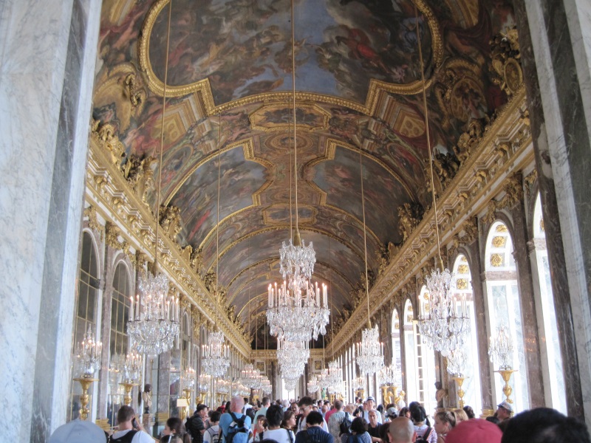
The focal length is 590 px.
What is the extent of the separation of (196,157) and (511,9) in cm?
1139

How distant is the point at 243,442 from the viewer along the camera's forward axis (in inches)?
267

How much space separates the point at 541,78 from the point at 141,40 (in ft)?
29.7

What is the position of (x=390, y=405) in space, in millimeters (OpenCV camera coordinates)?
(1885, 3661, 11672)

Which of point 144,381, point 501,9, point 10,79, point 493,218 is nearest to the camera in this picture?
point 10,79

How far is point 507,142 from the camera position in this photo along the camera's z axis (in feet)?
37.0

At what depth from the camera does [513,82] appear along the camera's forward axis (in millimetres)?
10477

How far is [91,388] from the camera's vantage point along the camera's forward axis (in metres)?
12.0

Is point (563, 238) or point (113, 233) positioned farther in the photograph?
point (113, 233)

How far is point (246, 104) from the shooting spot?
17531mm

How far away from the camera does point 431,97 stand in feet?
47.1

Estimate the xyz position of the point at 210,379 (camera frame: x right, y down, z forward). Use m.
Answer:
(-3.53, 6.53, 24.34)

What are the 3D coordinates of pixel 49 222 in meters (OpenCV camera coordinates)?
(-1.93, 0.01, 4.61)

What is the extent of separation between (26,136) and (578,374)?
15.6 feet

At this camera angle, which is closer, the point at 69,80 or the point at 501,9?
the point at 69,80

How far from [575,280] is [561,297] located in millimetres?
251

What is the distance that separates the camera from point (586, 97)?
475cm

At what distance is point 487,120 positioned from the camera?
1236 centimetres

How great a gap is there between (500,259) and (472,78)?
404 cm

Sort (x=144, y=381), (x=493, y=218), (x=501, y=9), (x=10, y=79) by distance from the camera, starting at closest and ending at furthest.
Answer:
(x=10, y=79) < (x=501, y=9) < (x=493, y=218) < (x=144, y=381)

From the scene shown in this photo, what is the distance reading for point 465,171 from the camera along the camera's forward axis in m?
13.5

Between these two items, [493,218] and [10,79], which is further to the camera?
[493,218]

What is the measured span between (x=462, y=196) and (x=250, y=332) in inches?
1743
